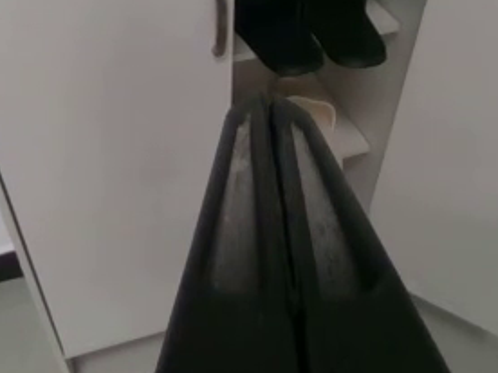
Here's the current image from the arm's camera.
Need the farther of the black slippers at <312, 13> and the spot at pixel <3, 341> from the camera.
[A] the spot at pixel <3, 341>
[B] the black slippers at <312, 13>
[A] the spot at pixel <3, 341>
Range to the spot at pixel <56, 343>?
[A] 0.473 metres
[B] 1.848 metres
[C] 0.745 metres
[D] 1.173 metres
[C] 0.745 metres
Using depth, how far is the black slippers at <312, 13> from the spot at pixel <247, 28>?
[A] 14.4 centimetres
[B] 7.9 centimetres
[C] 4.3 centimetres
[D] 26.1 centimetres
[B] 7.9 centimetres
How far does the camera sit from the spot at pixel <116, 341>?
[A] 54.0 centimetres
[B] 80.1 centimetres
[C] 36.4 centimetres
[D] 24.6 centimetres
[B] 80.1 centimetres
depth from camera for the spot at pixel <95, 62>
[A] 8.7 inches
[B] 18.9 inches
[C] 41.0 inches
[B] 18.9 inches
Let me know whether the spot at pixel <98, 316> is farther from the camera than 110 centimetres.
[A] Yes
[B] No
[B] No
